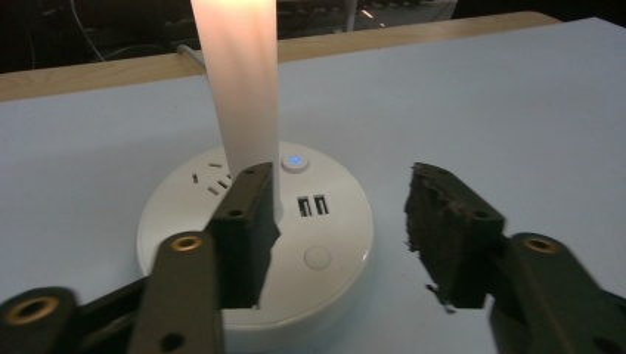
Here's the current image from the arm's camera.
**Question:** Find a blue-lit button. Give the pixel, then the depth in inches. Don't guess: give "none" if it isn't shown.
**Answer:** (296,160), 7.4 inches

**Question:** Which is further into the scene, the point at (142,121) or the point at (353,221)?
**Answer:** the point at (142,121)

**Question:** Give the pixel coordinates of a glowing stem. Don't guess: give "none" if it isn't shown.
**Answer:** (241,81)

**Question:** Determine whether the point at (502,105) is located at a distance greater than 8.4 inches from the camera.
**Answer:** yes

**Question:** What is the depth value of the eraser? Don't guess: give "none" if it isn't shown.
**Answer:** none

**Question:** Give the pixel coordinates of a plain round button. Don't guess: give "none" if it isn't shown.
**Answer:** (318,258)

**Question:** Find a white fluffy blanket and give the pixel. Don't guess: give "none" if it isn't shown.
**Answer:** none

